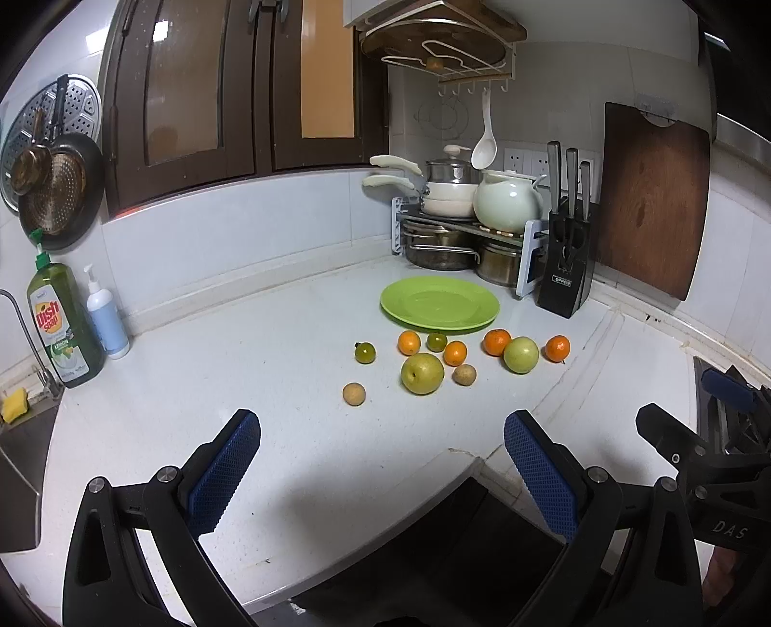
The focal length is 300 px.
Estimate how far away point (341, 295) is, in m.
0.594
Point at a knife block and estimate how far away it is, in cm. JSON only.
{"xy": [568, 273], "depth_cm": 48.1}
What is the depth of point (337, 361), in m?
0.408
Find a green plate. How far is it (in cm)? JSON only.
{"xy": [437, 303], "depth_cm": 55.0}
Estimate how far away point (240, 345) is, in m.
0.442
